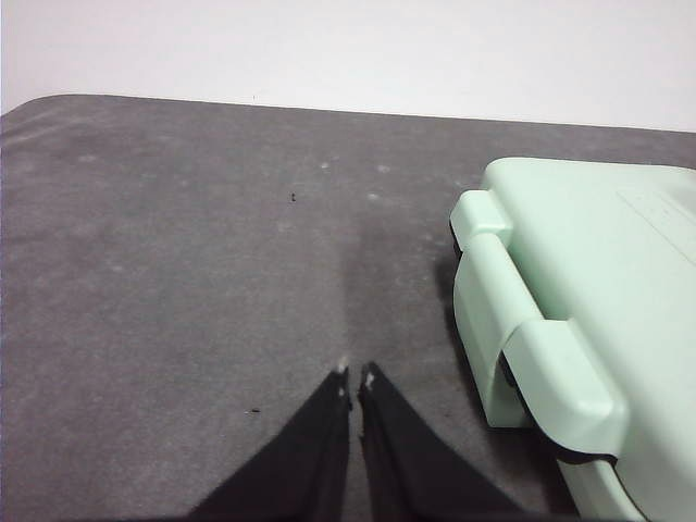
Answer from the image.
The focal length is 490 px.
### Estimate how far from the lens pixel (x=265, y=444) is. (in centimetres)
23.9 cm.

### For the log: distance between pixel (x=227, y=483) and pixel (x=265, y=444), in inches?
6.9 in.

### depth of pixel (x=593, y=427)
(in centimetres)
17.2 cm.

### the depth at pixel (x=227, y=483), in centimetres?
7.4 cm.

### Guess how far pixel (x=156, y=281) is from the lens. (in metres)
0.335 m.

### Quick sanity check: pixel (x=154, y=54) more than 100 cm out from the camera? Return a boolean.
False

